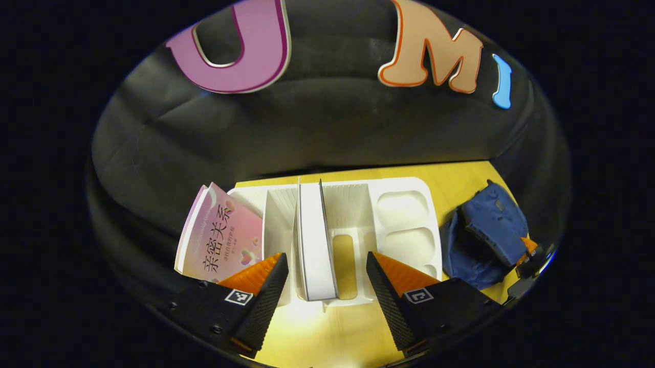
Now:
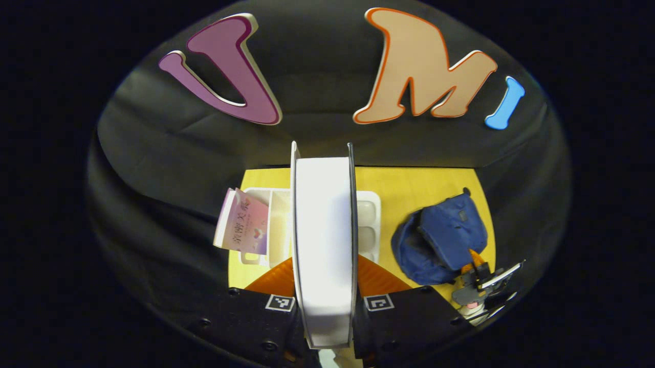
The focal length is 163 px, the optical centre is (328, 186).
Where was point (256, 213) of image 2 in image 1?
[243, 226]
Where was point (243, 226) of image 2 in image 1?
[222, 245]
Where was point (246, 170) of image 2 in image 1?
[237, 183]
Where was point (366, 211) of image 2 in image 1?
[413, 207]
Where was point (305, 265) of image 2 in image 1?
moved
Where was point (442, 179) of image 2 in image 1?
[465, 173]
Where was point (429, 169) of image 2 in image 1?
[449, 165]
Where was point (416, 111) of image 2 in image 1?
[437, 79]
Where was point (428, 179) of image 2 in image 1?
[451, 174]
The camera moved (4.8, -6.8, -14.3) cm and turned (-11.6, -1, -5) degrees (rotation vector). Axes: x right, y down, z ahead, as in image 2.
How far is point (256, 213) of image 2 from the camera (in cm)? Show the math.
Match in image 1: (243, 226)
Lens distortion: too large to triangulate
Estimated depth ≈ 40.2 cm
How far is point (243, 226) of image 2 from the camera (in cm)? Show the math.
Match in image 1: (222, 245)
Lens distortion: too large to triangulate
Estimated depth ≈ 35.1 cm
